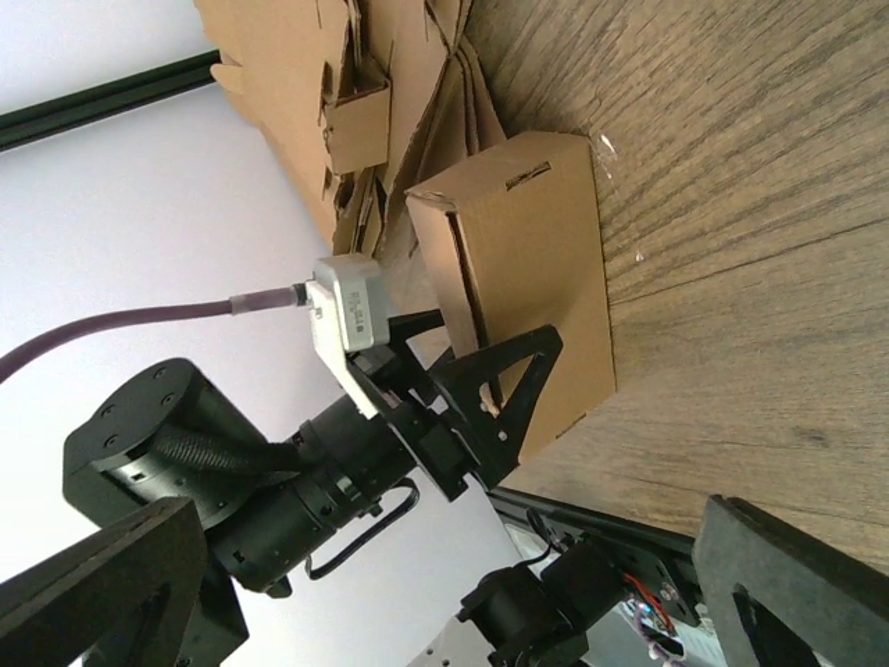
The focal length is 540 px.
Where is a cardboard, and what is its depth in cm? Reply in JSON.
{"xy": [507, 218], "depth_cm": 27.1}
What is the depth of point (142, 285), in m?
0.72
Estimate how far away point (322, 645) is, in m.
0.71
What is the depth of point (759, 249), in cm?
23.3
